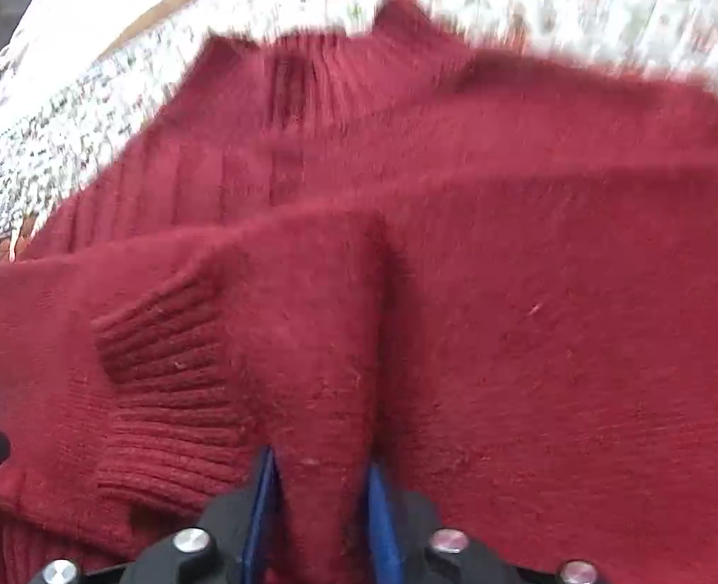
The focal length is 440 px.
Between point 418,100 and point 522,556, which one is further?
point 418,100

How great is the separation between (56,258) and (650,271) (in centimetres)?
29.5

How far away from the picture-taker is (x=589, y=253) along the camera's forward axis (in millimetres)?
125

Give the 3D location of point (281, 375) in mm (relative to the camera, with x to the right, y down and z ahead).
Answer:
(-21, 23, 116)

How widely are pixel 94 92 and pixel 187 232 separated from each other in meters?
0.258

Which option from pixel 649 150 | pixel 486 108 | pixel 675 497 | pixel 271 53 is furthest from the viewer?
pixel 271 53

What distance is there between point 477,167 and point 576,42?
9.8cm

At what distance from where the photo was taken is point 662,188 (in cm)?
12.1

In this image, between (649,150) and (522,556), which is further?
(649,150)

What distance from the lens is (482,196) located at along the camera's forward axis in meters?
0.143

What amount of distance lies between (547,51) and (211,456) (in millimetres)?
217

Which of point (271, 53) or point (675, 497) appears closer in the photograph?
point (675, 497)

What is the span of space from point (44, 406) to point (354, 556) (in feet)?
0.598

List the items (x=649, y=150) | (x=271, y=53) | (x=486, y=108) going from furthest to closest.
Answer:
(x=271, y=53) > (x=486, y=108) > (x=649, y=150)

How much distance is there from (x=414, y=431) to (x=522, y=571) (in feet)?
0.201

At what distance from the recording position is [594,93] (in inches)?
5.56

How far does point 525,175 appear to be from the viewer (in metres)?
0.140

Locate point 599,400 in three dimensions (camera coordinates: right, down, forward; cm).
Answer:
(7.2, 2.9, 11.2)

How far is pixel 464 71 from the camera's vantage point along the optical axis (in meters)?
0.161

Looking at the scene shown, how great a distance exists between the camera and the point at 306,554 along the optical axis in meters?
0.099

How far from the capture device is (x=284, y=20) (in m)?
0.224

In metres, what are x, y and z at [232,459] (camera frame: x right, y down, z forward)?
(-0.039, 0.051, 0.123)

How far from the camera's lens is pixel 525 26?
0.173 metres
